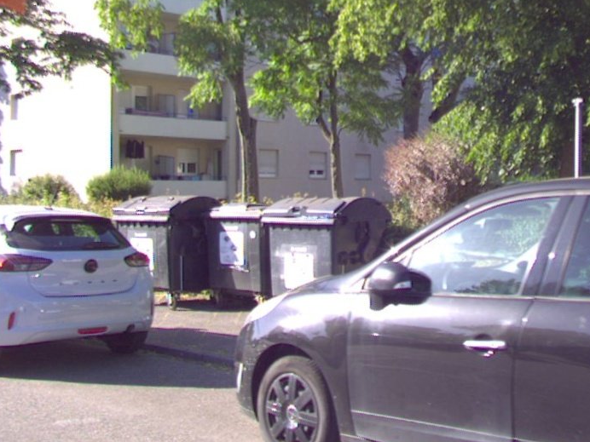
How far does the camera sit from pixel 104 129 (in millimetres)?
37256

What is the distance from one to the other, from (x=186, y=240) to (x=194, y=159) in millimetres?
31054

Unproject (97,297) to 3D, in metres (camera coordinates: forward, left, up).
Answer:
(8.03, 1.77, -0.67)

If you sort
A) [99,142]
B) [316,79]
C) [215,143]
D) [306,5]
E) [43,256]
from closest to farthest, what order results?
[43,256] < [306,5] < [316,79] < [99,142] < [215,143]

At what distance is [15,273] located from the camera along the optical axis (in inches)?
298

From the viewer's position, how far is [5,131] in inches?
1771

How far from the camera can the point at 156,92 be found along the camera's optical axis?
1589 inches

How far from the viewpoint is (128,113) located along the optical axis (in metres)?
38.5

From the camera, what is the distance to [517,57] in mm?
15101

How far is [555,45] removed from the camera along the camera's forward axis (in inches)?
509

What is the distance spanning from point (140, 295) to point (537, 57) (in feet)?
27.0

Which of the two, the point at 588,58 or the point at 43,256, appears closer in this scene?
the point at 43,256

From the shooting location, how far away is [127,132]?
124 ft

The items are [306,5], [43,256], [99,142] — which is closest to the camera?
[43,256]

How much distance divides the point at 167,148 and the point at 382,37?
27.6 m

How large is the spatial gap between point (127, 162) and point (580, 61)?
28387mm

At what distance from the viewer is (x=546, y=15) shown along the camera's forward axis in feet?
45.6

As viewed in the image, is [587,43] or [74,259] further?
[587,43]

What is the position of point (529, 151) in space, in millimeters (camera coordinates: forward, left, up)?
(13953, -3954, 1136)

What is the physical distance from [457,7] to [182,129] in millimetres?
27226

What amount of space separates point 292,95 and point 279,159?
14.7 meters

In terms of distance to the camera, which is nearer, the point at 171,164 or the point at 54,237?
the point at 54,237

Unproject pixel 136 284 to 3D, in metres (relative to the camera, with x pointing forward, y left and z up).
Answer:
(8.38, 1.49, -0.59)
